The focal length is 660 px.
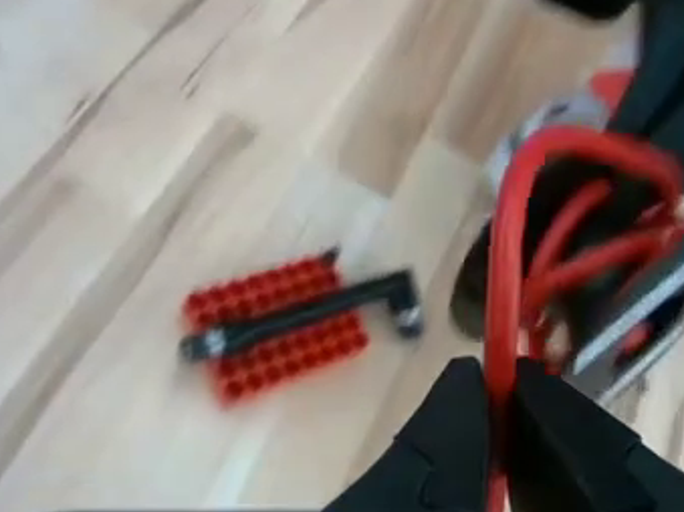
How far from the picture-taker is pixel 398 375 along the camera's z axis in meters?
0.288

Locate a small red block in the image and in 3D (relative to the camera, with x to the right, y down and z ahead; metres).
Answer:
(299, 355), at (-0.016, 0.040, 0.261)

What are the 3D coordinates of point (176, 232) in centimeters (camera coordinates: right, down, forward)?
(-6.7, -0.9, 28.0)

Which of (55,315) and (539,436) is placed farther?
(55,315)

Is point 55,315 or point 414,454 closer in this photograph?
point 414,454

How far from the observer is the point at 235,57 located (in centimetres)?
32.4

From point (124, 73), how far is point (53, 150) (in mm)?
49

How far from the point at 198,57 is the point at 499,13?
7.81 inches

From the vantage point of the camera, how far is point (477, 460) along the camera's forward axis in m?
0.066

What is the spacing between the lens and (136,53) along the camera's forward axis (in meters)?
0.306

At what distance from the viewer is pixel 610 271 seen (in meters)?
0.134

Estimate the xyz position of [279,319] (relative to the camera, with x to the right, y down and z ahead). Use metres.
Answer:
(-0.023, 0.025, 0.258)

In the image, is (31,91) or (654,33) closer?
(654,33)

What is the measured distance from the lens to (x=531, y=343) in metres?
0.132

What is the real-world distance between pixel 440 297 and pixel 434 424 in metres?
0.240

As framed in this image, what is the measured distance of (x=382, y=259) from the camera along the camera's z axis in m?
0.309

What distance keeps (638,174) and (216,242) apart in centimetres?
18.5

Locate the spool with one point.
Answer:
(656, 291)

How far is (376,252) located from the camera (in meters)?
0.309

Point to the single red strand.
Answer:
(501,381)
